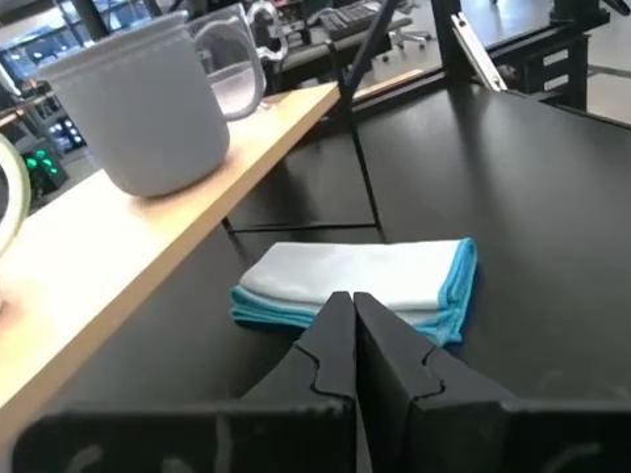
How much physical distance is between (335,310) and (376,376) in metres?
0.019

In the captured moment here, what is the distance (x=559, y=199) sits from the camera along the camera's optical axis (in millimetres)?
374

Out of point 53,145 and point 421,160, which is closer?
point 421,160

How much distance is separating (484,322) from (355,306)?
226 mm

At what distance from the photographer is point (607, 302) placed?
0.270 metres

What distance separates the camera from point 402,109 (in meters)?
0.708

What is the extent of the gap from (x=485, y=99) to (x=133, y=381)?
1.920 ft

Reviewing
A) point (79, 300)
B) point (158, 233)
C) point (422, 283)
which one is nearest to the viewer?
point (79, 300)

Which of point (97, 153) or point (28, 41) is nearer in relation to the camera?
point (97, 153)

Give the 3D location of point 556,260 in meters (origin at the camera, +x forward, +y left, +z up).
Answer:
(0.313, -0.178, -0.018)

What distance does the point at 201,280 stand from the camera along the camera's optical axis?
1.524 ft

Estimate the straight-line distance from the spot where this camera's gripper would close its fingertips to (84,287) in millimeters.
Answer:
148

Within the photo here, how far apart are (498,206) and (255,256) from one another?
0.251 m

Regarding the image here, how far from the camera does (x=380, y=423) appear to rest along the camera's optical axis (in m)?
0.078

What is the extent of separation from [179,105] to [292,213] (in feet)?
0.942

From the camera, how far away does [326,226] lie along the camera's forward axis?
469 mm

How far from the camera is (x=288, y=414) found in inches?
1.38

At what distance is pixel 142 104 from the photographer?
0.232 meters

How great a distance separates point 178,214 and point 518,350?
22.1cm

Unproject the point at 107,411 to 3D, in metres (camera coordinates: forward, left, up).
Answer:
(0.035, 0.017, -0.015)

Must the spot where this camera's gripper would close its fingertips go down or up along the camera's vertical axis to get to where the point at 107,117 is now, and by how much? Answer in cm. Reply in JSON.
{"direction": "up", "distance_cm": 8.5}

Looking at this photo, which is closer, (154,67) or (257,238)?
(154,67)

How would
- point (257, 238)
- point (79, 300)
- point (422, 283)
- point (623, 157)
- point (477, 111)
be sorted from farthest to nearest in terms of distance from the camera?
point (477, 111)
point (257, 238)
point (623, 157)
point (422, 283)
point (79, 300)

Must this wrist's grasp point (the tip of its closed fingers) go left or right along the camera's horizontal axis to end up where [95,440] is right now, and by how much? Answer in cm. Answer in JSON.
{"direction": "left", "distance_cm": 2.8}

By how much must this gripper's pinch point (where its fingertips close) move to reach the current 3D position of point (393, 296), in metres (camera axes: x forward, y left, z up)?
(0.202, -0.047, -0.024)

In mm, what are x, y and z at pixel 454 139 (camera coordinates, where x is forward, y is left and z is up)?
(546, -177, 124)

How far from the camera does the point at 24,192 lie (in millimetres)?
195
